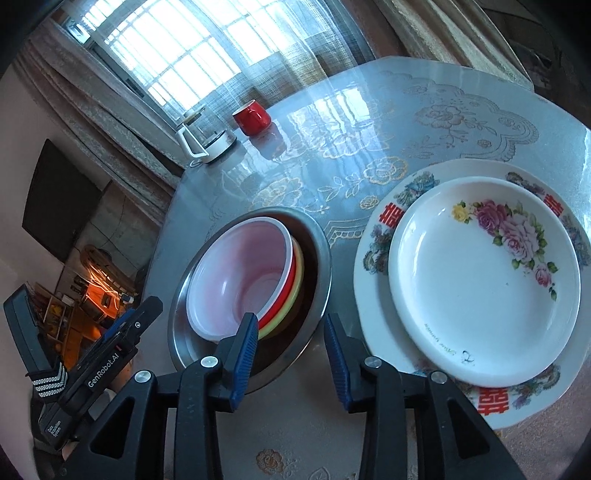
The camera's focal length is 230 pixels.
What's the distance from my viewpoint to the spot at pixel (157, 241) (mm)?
517
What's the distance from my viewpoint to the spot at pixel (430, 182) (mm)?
155
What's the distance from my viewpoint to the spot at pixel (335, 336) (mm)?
97
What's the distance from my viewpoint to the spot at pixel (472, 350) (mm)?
95
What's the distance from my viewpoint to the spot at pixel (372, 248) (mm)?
152
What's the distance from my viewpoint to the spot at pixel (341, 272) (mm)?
200
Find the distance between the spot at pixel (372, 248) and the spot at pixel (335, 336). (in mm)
79
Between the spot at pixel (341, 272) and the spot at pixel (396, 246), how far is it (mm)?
67
